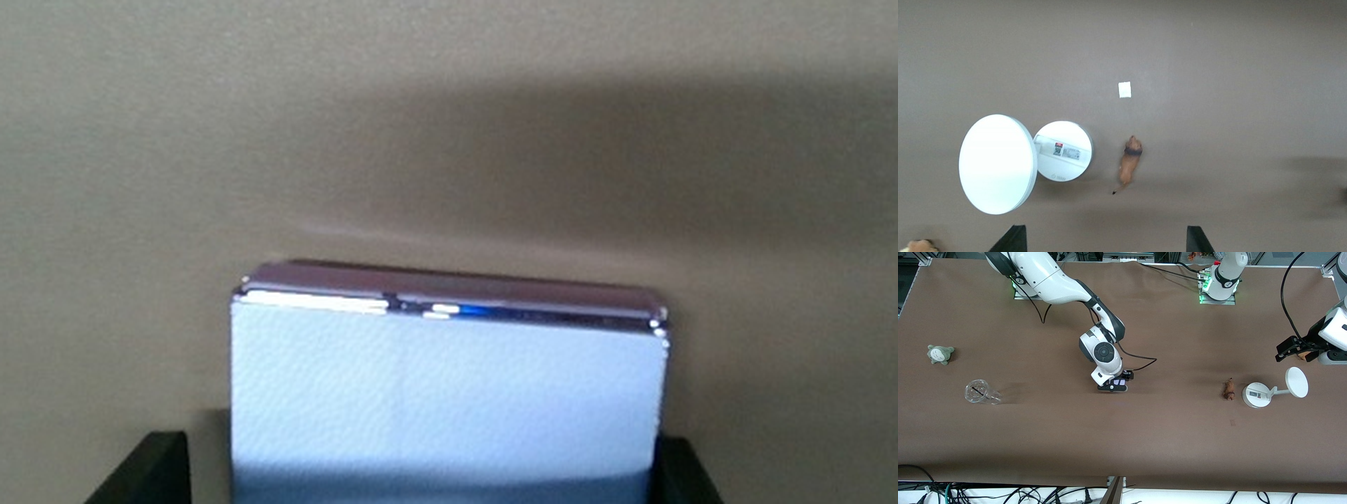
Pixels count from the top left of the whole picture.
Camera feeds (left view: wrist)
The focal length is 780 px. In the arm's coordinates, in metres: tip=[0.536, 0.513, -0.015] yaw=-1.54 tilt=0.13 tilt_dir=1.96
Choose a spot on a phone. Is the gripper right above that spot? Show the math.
Phone: pixel (448, 470)
Going straight down, the gripper lands at: (426, 456)
Gap right in the picture ≈ 0.008 m
Gap up in the picture ≈ 0.014 m
Picture right, in the arm's axes = (cos(yaw), sin(yaw)) = (cos(-1.54), sin(-1.54)) = (0.031, -1.000)
Picture up, in the arm's axes = (-sin(yaw), cos(yaw)) = (1.000, 0.031)
Move = gap right · picture right + gap up · picture up = 0.008 · (0.031, -1.000) + 0.014 · (1.000, 0.031) = (0.014, -0.008) m
Goal = tip + move = (0.536, 0.513) + (0.014, -0.008) = (0.550, 0.505) m
Distance to move = √(0.014² + (-0.008)²) = 0.016 m
Lined up (within 0.02 m)? 0.016 < 0.02, so yes
